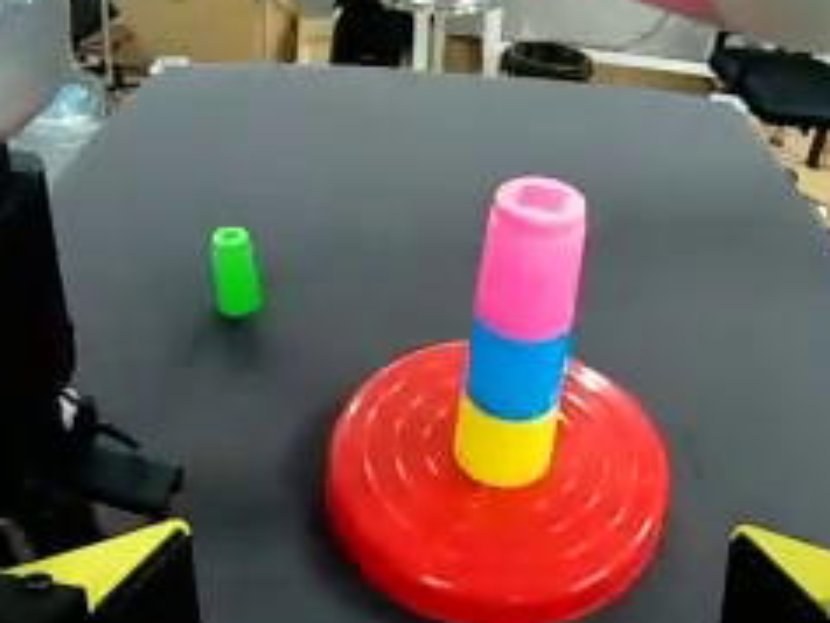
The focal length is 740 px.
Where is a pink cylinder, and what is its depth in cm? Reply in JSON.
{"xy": [537, 218], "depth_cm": 27.7}
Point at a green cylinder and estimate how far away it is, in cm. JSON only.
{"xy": [229, 246], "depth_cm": 44.3}
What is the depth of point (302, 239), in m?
0.561
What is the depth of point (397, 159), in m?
0.687
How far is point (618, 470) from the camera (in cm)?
35.5
